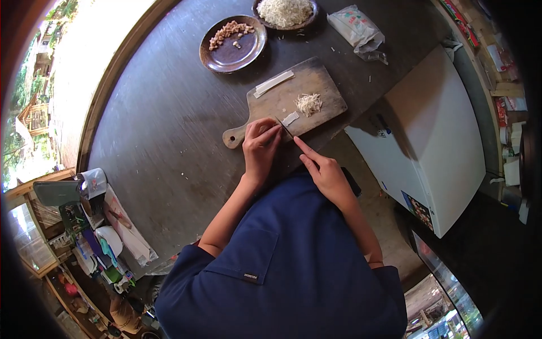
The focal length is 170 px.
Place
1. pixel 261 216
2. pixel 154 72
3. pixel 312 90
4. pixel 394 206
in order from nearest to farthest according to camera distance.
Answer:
pixel 261 216, pixel 312 90, pixel 154 72, pixel 394 206

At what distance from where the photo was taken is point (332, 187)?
0.335m

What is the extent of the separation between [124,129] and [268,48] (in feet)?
2.061

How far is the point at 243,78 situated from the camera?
0.423 metres

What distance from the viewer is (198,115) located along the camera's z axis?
460 mm

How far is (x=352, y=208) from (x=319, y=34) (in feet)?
1.490

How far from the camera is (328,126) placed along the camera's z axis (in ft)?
1.360

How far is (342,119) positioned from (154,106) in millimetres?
595

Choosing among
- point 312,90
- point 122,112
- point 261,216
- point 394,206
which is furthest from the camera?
point 394,206

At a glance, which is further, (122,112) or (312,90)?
(122,112)

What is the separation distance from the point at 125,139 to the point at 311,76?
0.722 m

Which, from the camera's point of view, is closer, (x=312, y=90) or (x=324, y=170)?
(x=324, y=170)

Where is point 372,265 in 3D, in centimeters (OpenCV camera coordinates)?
(25.1, 24.7, 30.9)

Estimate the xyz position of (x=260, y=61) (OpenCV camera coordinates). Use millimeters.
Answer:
(-23, -271, 406)

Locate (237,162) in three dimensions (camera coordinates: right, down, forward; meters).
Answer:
(-0.085, -0.002, 0.466)

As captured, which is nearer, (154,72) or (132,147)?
(154,72)

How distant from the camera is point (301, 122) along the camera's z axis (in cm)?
41.2

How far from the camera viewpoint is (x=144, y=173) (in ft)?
1.758

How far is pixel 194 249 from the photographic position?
1.056ft

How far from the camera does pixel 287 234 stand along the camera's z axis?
0.274 m

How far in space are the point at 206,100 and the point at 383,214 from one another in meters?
1.740

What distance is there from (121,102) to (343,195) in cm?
85.6

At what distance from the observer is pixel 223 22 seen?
0.368 meters
